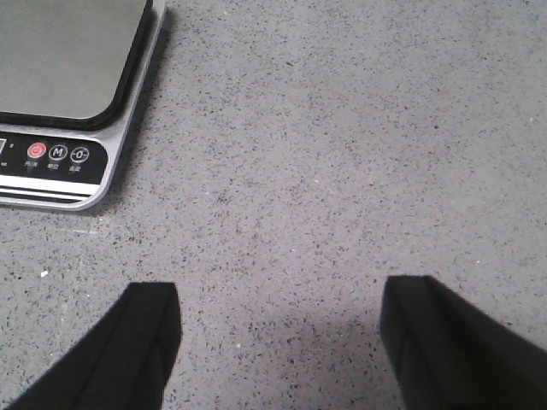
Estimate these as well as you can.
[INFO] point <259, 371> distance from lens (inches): 9.5
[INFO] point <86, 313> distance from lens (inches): 10.0
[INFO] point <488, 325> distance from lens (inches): 3.2
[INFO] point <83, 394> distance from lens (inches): 2.7
